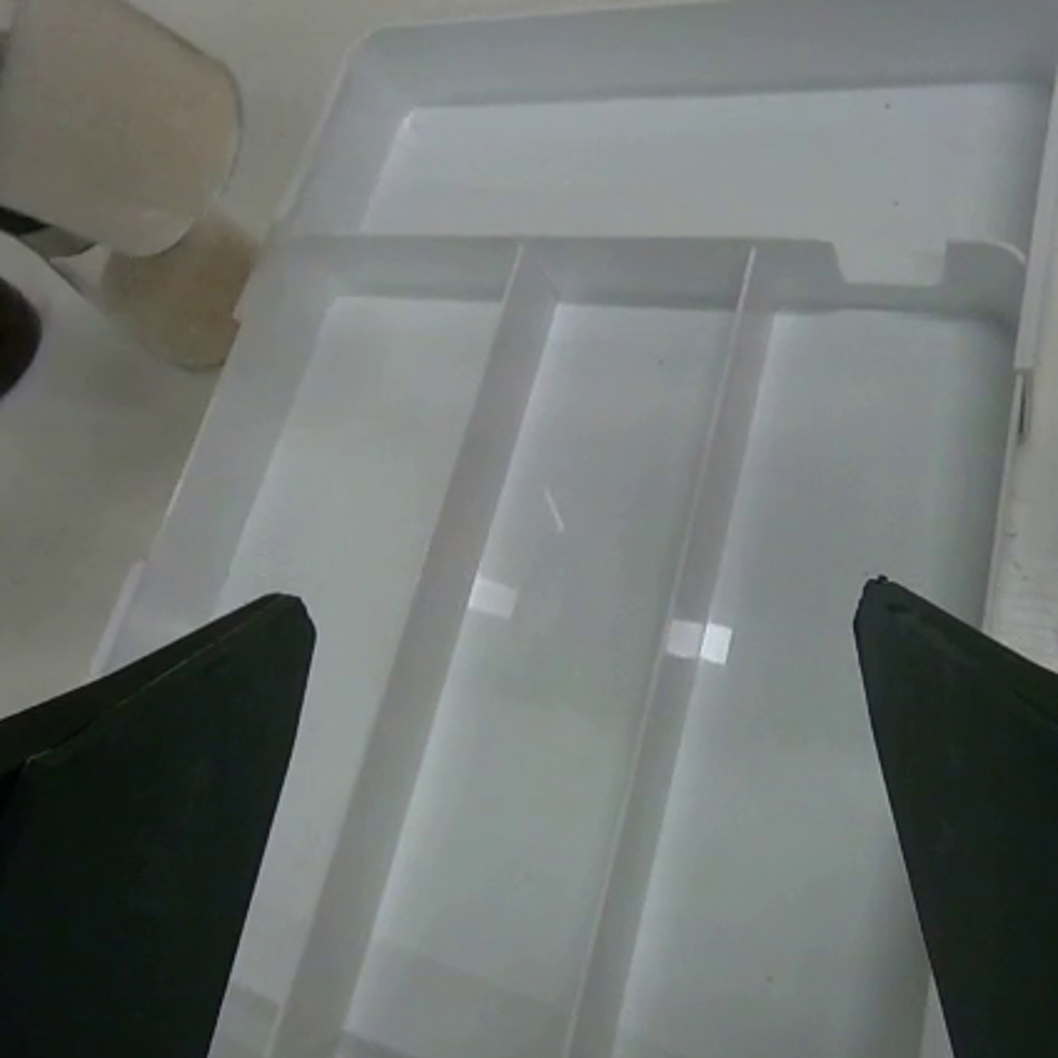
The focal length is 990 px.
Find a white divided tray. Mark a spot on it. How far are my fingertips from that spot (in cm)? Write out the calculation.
Where the fingertips would meet: at (580, 612), depth ≈ 14.9 cm
White divided tray: at (577, 490), depth ≈ 32.3 cm
Forward = object depth − fingertip depth = 32.3 − 14.9 = 17.4 cm
Right of the fingertips ≈ -0.7 cm
Down from the fingertips ≈ -1.8 cm
Total distance = √(forward² + right² + down²) = √(17.4² + (-0.7)² + (-1.8)²) = 17.5 cm
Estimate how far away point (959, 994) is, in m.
0.11
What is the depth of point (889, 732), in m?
0.13
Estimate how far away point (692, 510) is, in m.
0.29
